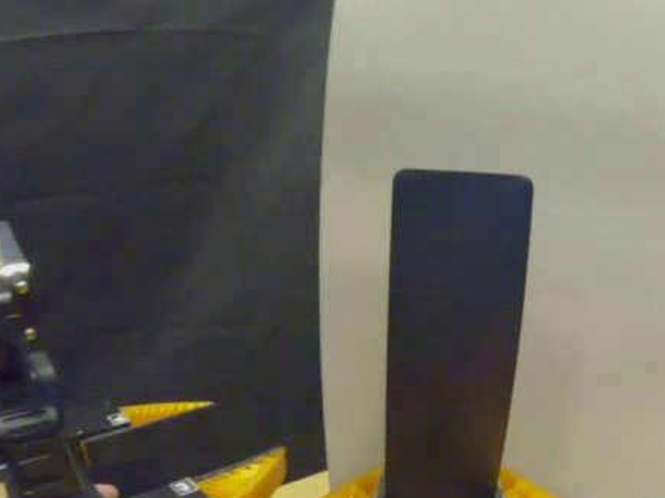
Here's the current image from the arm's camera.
Prompt: depth of the cabinet door at 655,186
In centimeters, please. No need to be exact. Number only.
Response: 13

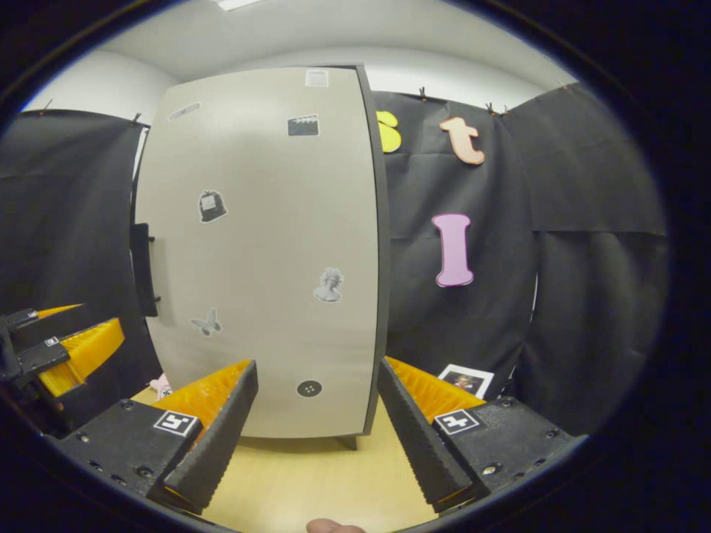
Prompt: depth of point 464,317
In centimeters, please. No need to be exact. Number only.
Response: 75

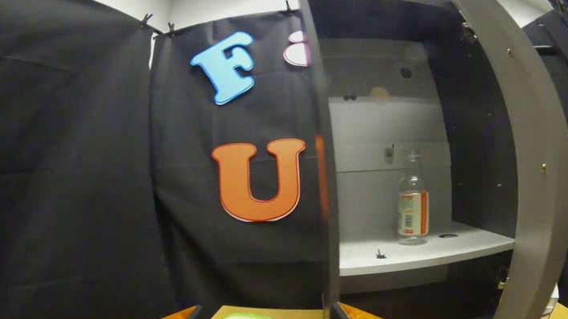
Prompt: depth of point 403,104
In centimeters, please. No need to be exact. Number only.
Response: 62

